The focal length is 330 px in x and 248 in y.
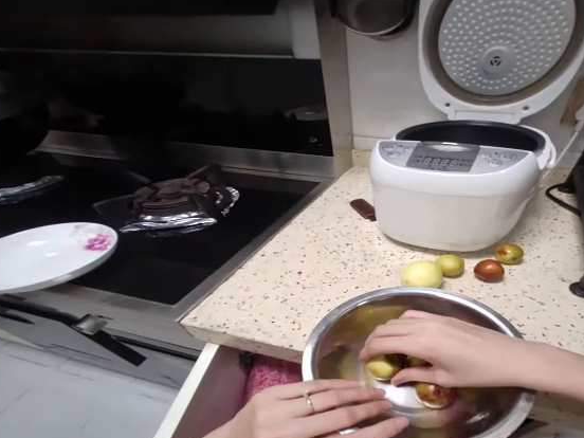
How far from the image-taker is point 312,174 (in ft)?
3.023

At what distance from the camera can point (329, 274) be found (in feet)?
1.484

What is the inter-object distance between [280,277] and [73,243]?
0.353 meters

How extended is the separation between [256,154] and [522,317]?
817mm

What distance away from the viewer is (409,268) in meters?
0.376

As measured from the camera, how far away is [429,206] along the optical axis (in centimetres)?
39.6

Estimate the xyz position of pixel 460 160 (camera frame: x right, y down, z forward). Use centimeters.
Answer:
(18.7, -8.9, 36.5)

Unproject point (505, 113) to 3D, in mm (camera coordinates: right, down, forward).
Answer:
(338, -225, 523)

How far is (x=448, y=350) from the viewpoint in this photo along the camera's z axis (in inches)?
8.35

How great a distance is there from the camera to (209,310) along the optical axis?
43.0cm

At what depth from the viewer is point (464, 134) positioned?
0.493 meters

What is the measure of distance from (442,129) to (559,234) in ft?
0.944

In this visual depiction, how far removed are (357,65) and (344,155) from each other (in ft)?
0.655

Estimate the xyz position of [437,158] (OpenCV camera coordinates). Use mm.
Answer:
(166, -93, 380)

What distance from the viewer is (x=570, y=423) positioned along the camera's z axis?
0.217 meters

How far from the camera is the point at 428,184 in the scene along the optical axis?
1.205 ft
